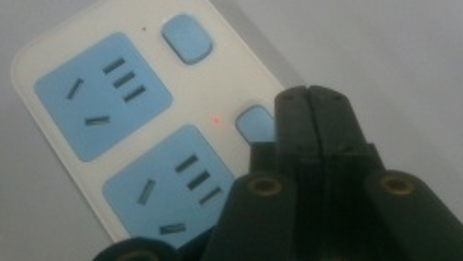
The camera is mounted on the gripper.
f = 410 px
Q1. Planning a pinch grasp: is the blue switch @ 189,40 narrower than the 3 cm finger gap?
A1. yes

